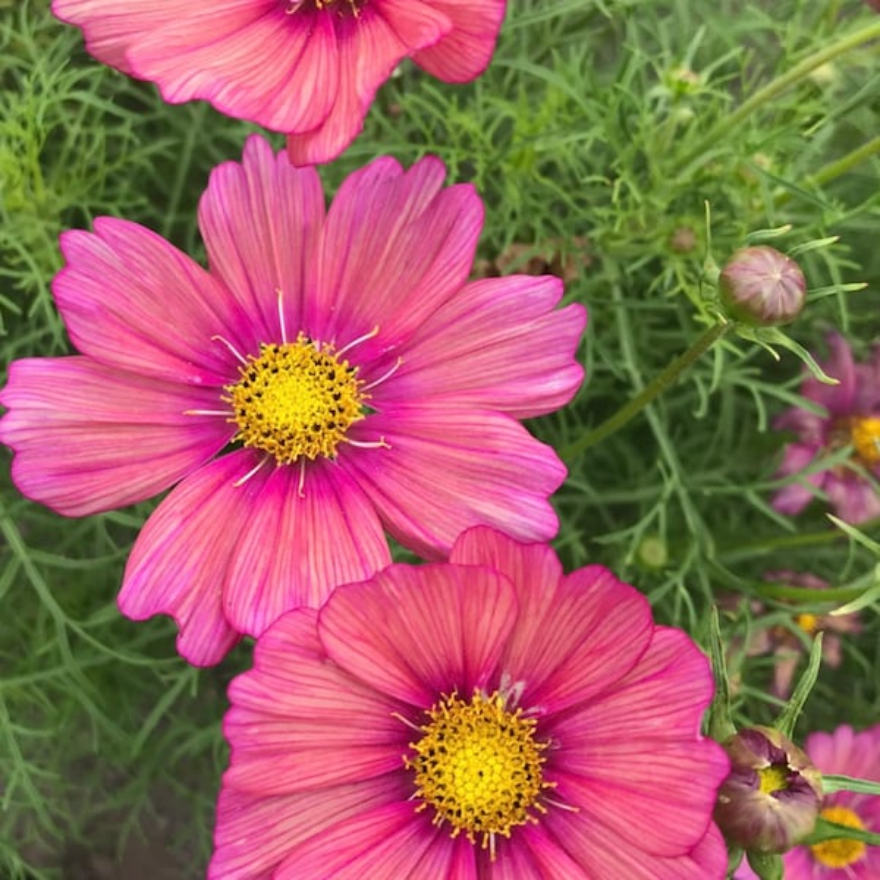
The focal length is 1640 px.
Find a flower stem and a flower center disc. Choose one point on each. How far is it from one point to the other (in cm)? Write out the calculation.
Flower stem: at (647, 392), depth ~ 25.4 cm
Flower center disc: at (478, 766), depth ~ 23.7 cm
Difference across the image ~ 6.1 cm
Depth difference = 25.4 - 23.7 = 1.7 cm
Straight-line distance = sqrt(difference across the image**2 + depth difference**2) = sqrt(6.1**2 + 1.7**2) = 6.3 cm
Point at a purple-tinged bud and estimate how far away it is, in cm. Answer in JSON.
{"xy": [767, 792], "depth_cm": 21.8}
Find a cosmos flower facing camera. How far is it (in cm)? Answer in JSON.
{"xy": [473, 734], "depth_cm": 23.8}
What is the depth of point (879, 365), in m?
0.347
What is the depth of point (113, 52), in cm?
23.9
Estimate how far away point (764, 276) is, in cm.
23.1
